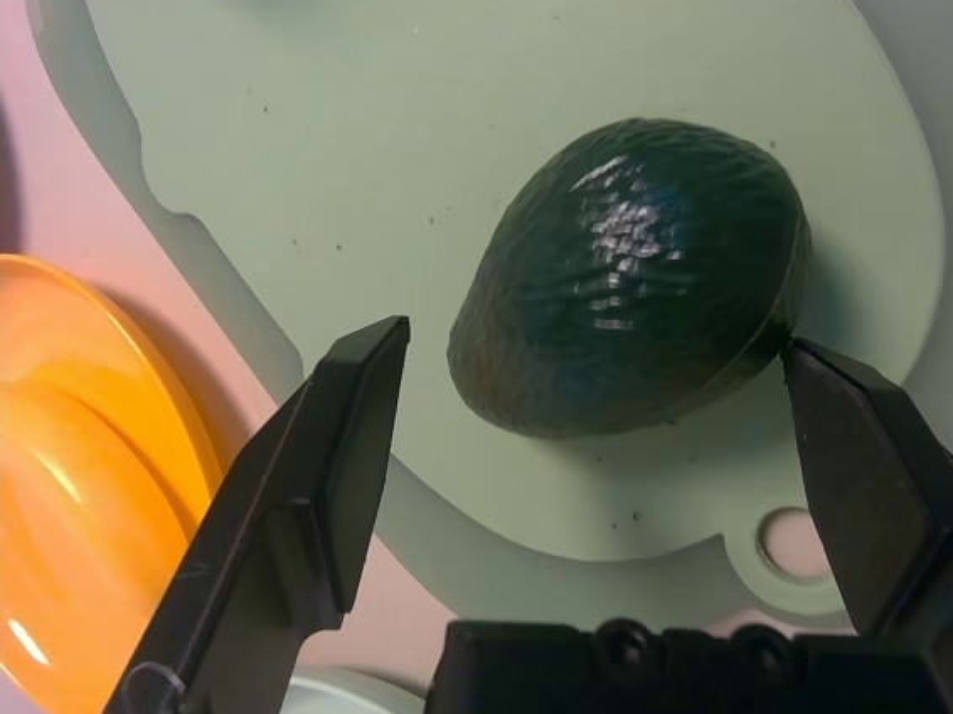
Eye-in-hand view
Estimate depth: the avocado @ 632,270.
4.7 in
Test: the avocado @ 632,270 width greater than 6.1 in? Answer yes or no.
No
